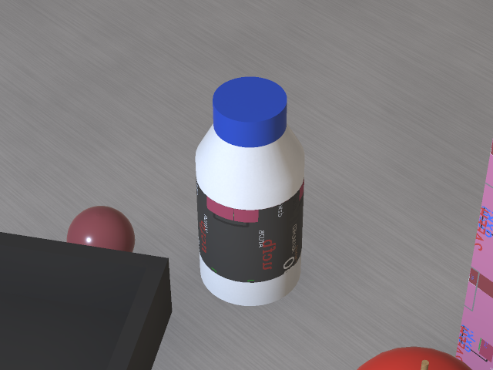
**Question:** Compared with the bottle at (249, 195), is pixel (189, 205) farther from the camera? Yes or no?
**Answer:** Yes.

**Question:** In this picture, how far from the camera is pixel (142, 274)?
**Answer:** Roughly 0.506 m.

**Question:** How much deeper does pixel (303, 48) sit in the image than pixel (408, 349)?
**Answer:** Roughly 0.232 m.

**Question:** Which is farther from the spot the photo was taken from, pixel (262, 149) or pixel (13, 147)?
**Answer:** Pixel (13, 147).

